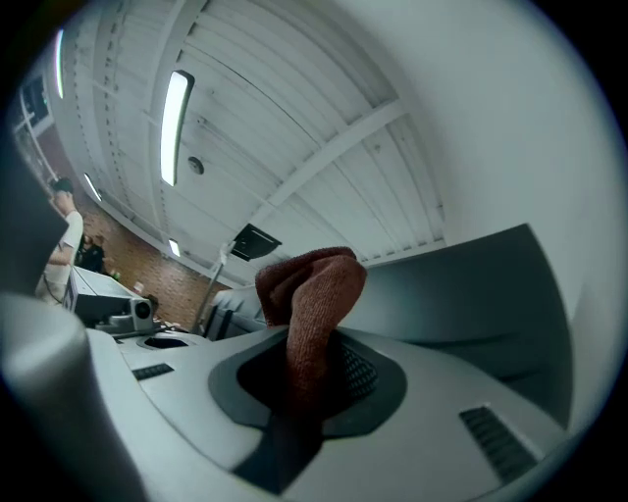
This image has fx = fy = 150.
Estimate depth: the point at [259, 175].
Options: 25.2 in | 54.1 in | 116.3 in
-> 54.1 in
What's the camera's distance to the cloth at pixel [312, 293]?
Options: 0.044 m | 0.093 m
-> 0.093 m
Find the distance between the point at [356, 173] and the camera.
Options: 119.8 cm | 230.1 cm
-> 119.8 cm
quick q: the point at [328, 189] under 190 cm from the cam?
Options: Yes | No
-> Yes
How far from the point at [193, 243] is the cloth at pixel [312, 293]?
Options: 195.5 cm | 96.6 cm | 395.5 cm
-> 395.5 cm
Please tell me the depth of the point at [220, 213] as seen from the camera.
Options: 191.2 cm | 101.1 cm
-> 191.2 cm
